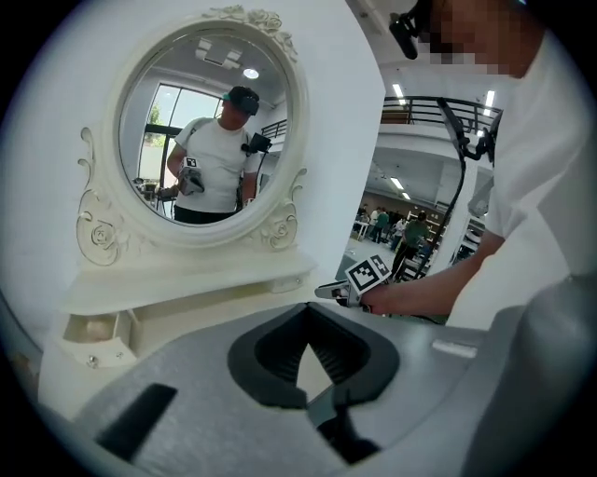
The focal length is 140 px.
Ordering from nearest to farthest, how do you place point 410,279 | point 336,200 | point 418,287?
point 418,287 → point 336,200 → point 410,279

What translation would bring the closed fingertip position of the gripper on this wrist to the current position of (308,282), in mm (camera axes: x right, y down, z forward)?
(22, 131, 445)

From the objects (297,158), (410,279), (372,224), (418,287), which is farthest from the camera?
(372,224)

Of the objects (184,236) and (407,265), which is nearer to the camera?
(184,236)

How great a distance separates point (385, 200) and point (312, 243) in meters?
5.31

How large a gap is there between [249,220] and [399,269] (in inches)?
137.83

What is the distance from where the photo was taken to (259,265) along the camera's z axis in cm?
42.6

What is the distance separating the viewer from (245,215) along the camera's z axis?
0.39 meters

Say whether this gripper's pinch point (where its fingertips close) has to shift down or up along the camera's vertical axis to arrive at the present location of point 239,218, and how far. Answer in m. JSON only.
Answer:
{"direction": "up", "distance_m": 0.109}

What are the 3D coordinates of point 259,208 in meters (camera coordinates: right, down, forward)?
(-0.124, -0.089, 0.409)

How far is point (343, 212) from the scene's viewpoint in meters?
0.82

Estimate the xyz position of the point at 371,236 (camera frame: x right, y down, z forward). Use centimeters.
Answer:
(274.2, -5.6, 512.3)

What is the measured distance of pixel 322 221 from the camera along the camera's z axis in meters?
0.69

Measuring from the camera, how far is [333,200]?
69.4 cm

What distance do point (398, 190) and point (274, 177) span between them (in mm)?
5366

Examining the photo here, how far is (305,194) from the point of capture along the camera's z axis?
0.54m

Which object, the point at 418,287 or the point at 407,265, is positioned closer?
the point at 418,287

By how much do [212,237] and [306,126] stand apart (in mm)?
443

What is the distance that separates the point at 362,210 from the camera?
16.789ft

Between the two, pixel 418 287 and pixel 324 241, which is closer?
pixel 418 287

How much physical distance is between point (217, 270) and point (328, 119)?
2.208 feet

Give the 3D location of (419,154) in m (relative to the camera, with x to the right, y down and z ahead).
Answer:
(2.344, -1.661, 2.052)

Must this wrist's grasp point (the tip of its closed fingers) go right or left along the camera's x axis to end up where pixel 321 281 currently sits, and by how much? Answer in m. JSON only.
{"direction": "right", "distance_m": 0.079}

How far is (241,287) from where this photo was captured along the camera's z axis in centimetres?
42.5

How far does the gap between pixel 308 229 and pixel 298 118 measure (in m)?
0.44

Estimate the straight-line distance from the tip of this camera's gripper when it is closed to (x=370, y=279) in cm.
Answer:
22.3

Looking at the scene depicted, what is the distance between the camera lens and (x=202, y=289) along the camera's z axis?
27.1cm
